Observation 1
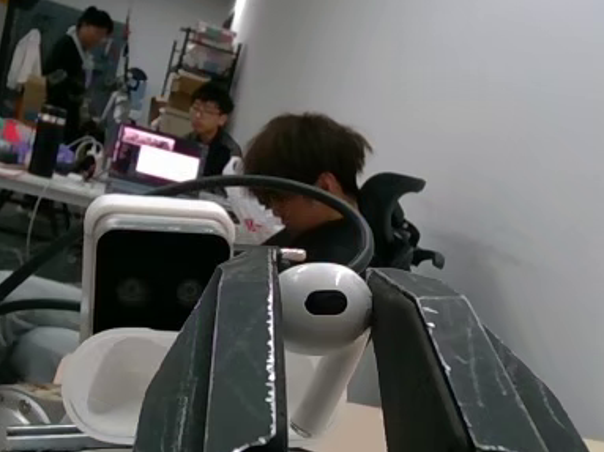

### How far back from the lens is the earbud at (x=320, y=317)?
10.0 centimetres

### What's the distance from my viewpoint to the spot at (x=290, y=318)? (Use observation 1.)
10.0 centimetres

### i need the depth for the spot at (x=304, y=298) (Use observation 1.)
10.0 centimetres

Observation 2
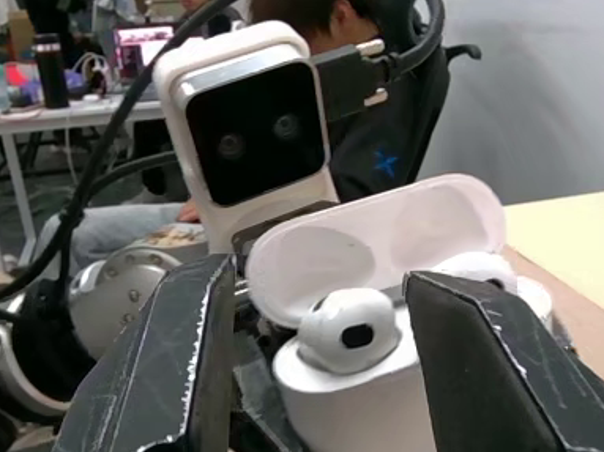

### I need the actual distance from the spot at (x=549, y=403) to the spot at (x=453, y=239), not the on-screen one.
9.6 centimetres

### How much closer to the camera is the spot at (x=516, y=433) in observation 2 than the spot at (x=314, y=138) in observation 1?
123.0 centimetres

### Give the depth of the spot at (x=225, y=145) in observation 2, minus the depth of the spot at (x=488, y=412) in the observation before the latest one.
11.4 centimetres

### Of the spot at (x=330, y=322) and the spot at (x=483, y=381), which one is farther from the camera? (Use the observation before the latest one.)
the spot at (x=330, y=322)

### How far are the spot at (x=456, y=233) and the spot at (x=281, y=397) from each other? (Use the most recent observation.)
6.1 centimetres

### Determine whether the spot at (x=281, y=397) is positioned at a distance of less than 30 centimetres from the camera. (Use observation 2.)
yep

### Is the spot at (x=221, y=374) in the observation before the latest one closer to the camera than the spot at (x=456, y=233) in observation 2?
yep

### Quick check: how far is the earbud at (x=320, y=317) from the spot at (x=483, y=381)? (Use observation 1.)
3.7 centimetres

